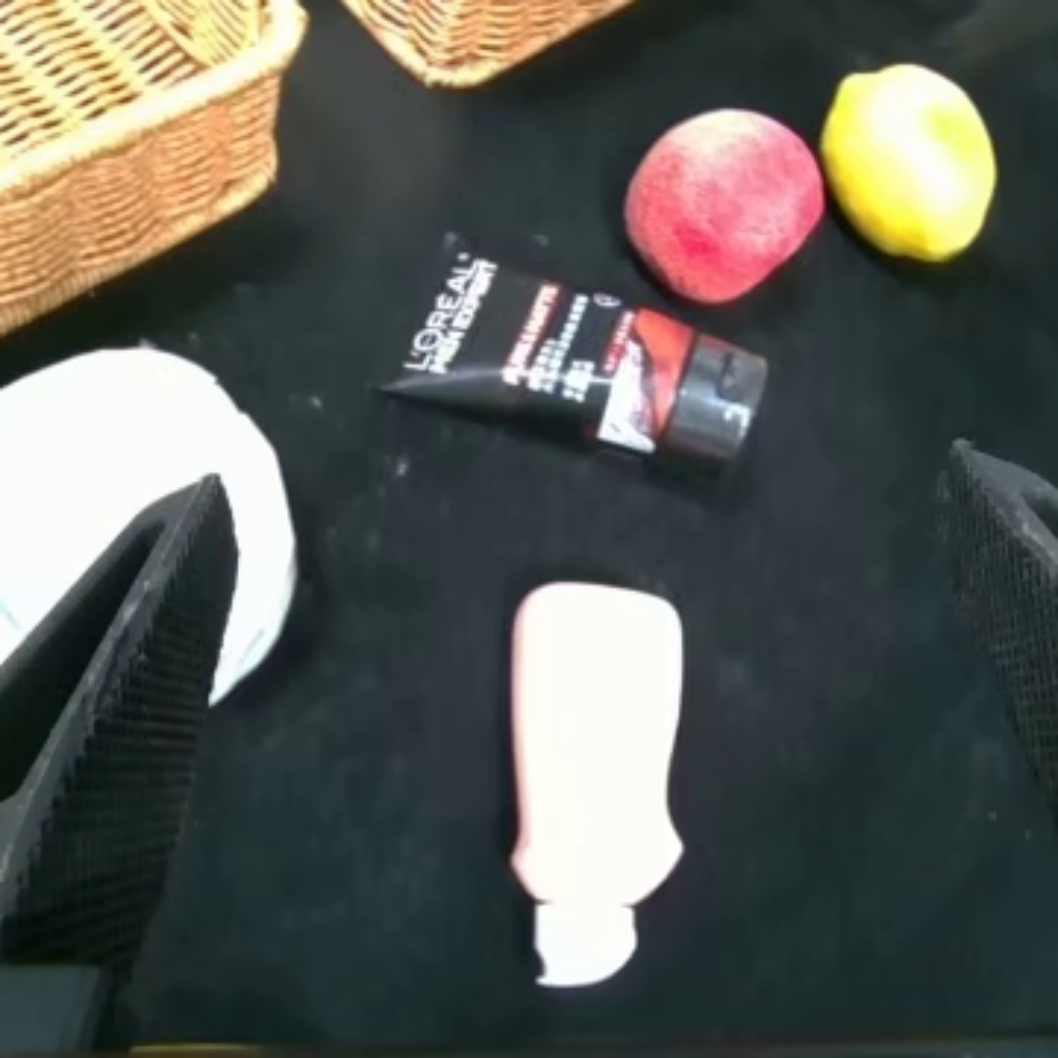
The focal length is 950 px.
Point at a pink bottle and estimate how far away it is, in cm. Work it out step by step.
Location: (595, 733)
Edge pixels: (596, 586), (596, 983)
Size in the image = 983 - 586 = 397 px
Physical size ~ 11.4 cm
Depth = focal length * physical size / size in the image = 950 * 11.4 / 397 = 27.3 cm
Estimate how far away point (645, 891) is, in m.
0.28
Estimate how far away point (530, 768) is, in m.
0.28
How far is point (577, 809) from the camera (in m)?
0.27
